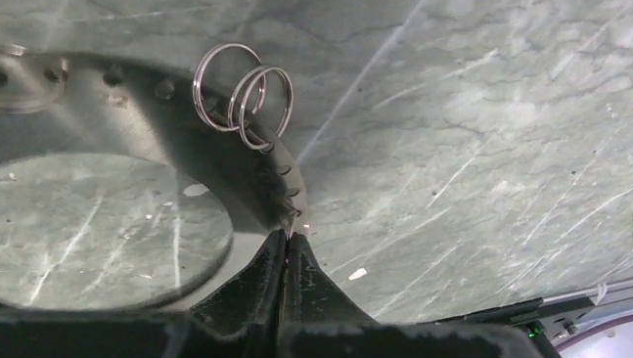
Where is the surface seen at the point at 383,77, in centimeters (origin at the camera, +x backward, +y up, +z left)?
(-13.4, 3.2, -2.1)

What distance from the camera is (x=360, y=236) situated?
191 mm

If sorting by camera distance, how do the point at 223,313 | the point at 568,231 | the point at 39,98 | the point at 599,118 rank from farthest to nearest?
the point at 568,231, the point at 599,118, the point at 39,98, the point at 223,313

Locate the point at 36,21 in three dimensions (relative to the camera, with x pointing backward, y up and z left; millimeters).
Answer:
(-89, 34, 60)

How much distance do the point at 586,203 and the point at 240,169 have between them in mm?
221

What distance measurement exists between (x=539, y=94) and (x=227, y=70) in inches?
4.89

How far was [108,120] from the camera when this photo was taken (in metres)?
0.110

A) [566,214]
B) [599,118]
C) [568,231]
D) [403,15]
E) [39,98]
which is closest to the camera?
[39,98]

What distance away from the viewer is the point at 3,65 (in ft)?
0.303

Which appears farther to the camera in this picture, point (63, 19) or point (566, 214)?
point (566, 214)

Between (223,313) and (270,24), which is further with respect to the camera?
(270,24)

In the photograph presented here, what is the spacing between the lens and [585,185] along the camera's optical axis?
0.238 metres

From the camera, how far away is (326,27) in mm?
115

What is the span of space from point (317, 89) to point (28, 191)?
0.087 meters

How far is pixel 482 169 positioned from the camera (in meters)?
0.189

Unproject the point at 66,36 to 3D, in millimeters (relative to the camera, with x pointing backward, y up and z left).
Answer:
(-93, 32, 56)

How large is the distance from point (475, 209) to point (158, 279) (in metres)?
0.152

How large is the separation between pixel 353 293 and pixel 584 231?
6.79 inches

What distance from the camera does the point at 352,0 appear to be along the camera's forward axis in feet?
0.370

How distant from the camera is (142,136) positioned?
11.7 cm

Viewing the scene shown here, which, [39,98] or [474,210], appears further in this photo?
[474,210]

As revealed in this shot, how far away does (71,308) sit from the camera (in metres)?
0.160

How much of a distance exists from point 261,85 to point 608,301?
18.84 inches
